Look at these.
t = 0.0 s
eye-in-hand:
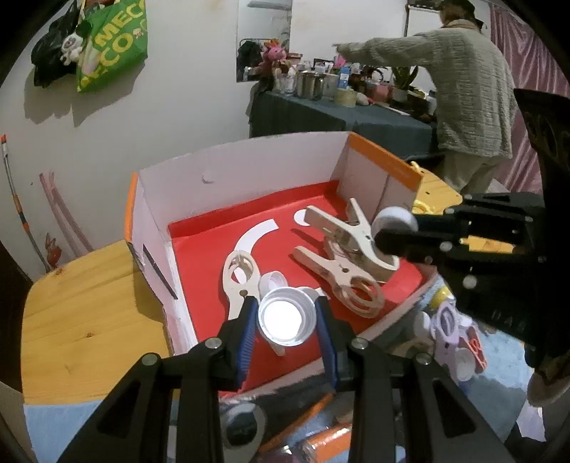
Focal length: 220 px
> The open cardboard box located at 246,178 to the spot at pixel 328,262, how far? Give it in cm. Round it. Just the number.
14
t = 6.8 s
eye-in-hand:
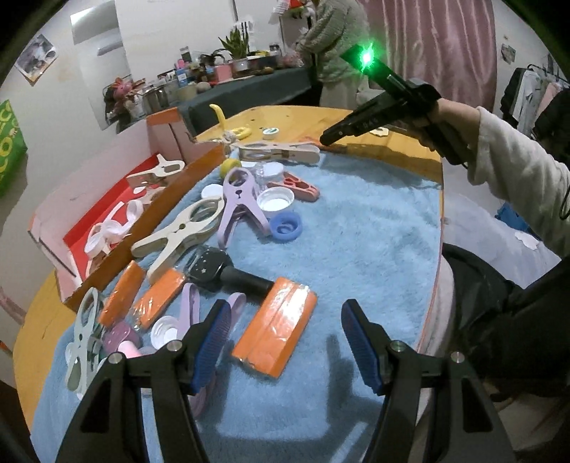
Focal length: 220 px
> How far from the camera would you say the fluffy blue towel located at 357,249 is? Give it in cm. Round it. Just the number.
18
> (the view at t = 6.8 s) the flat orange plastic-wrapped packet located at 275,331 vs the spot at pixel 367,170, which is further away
spot at pixel 367,170
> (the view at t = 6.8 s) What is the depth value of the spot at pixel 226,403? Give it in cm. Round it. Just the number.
12
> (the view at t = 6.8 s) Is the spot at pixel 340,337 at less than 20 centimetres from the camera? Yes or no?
Yes.
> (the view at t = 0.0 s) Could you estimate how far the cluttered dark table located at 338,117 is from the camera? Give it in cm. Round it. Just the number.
57
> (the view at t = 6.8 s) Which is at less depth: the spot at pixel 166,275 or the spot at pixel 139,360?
spot at pixel 139,360
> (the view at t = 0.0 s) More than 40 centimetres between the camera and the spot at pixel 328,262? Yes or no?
No.
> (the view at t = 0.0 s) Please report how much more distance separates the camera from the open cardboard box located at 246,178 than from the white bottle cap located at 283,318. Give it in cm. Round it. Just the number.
14
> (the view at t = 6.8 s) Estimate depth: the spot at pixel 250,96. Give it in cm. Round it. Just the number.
80
